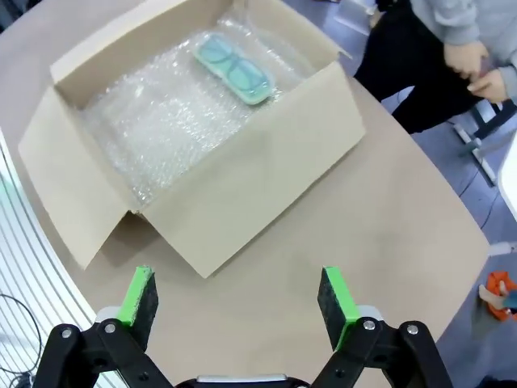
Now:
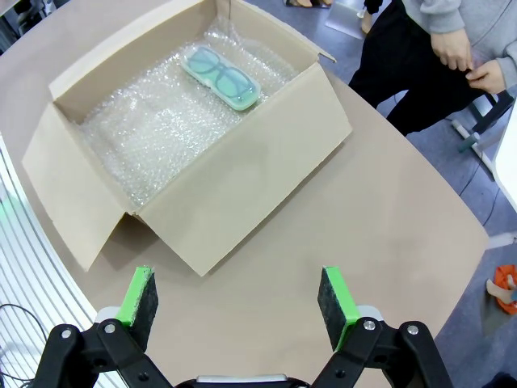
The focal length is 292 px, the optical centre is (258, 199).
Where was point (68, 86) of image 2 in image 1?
[70, 70]
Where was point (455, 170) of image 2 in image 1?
[454, 174]
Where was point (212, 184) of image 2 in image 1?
[222, 184]
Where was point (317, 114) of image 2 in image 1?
[332, 115]
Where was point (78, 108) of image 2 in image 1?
[80, 93]
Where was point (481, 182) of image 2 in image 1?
[480, 187]
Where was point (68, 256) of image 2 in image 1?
[64, 249]
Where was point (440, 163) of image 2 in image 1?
[440, 166]
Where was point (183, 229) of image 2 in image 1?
[189, 229]
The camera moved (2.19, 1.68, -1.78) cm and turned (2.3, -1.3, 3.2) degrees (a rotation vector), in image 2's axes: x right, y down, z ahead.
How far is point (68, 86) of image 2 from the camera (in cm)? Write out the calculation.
Match in image 1: (70, 70)
Lens distortion: too large to triangulate
Depth by eye ≈ 37.5 cm
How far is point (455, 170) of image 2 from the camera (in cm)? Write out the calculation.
Match in image 1: (454, 174)
Lens distortion: too large to triangulate
Depth by eye ≈ 152.6 cm
